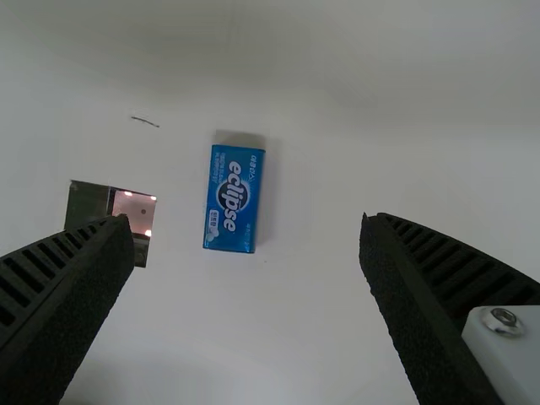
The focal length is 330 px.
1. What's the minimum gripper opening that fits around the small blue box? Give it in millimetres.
37 millimeters
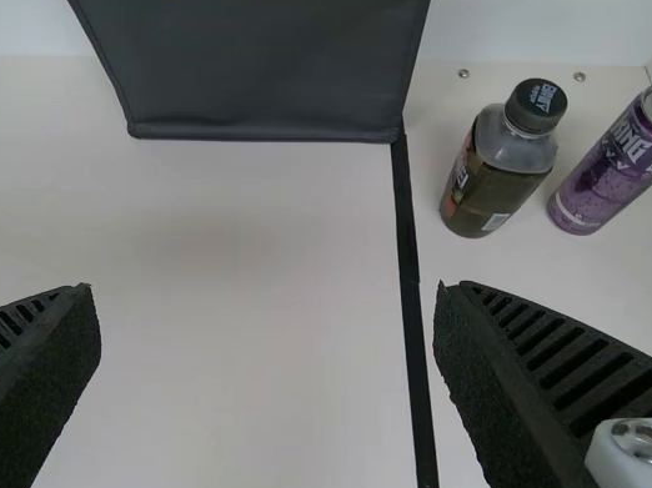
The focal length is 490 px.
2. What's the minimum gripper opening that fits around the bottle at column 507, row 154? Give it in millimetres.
70 millimeters
